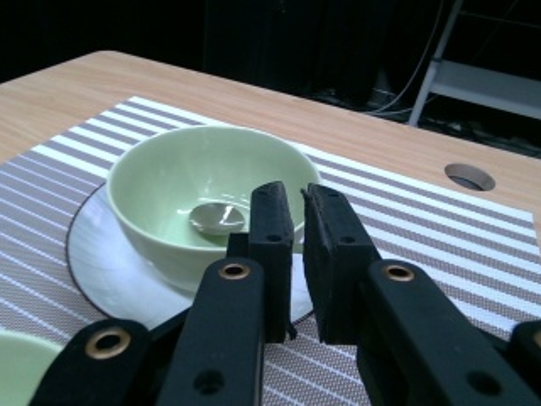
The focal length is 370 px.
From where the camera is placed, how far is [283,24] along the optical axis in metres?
1.489

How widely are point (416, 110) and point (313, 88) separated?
24.71 inches

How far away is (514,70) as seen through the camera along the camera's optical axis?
1.631 meters

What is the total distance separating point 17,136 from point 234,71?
1261mm

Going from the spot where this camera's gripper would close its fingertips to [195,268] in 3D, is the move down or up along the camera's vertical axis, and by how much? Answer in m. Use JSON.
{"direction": "down", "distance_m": 0.023}

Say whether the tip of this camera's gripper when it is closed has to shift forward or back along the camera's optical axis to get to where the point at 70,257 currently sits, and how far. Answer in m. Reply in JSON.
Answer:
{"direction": "forward", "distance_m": 0.094}

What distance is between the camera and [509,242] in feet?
0.991

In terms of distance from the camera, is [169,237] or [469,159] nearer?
[169,237]

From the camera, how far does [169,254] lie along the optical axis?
0.174m

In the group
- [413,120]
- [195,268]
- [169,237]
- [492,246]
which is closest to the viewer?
[195,268]

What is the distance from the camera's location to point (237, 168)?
265 millimetres

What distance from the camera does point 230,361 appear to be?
0.052m

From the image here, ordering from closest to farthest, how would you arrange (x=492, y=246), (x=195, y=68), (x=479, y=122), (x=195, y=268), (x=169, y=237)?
(x=195, y=268) < (x=169, y=237) < (x=492, y=246) < (x=195, y=68) < (x=479, y=122)

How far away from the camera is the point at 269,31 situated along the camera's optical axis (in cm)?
139.9

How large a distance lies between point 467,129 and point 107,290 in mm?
2095

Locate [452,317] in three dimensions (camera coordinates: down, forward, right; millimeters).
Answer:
(19, 61, 30)

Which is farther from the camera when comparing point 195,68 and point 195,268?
point 195,68

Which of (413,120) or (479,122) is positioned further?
(479,122)

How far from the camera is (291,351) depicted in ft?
0.689

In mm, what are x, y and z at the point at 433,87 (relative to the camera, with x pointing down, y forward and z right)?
(-518, 1649, 728)

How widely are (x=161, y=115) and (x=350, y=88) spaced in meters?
1.791

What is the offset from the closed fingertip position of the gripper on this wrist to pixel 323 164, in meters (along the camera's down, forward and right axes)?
(-0.047, 0.257, 0.046)

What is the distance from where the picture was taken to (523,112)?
1.555m

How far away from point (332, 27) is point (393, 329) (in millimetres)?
2088

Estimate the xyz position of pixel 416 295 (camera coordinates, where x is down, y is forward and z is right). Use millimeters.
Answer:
(17, 67, 26)

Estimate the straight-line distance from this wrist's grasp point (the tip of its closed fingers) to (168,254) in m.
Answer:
0.085

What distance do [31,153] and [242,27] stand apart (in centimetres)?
124.8
